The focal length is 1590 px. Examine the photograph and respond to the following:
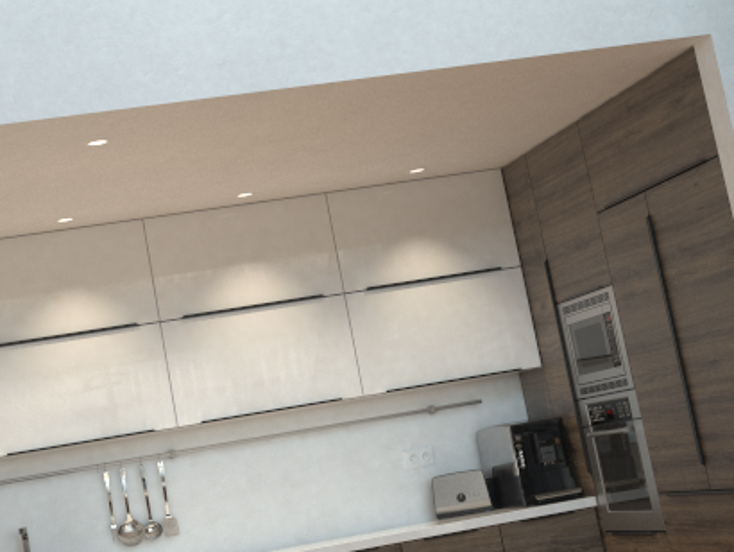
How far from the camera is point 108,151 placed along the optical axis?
18.3ft

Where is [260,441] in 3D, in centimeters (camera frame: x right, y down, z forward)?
(-50, 77, 738)

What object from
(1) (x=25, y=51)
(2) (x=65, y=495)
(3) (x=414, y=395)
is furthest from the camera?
(3) (x=414, y=395)

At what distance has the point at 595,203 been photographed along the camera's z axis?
262 inches

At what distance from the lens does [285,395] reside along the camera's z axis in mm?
7123

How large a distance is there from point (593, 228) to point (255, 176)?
142 centimetres

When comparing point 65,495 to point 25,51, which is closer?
point 25,51

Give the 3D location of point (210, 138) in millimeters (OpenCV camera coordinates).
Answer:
(-565, -494, 5697)

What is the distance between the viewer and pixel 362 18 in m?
5.26

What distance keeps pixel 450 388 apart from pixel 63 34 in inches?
129

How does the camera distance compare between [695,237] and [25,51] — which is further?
[695,237]

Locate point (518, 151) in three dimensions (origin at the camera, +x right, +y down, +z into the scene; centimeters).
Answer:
(67, -56, 721)

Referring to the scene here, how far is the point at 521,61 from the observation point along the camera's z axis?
5.44 metres

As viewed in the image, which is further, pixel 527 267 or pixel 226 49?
pixel 527 267

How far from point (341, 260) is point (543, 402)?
3.81 ft

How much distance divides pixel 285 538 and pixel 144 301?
50.8 inches

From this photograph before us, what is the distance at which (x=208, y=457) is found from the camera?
24.0ft

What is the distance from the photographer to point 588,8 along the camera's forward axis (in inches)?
216

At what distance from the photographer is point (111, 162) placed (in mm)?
5765

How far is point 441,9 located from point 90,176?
1518 mm

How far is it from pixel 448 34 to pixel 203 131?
924mm

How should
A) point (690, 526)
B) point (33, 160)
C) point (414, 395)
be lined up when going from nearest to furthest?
point (33, 160), point (690, 526), point (414, 395)

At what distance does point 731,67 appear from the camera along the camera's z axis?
558 cm
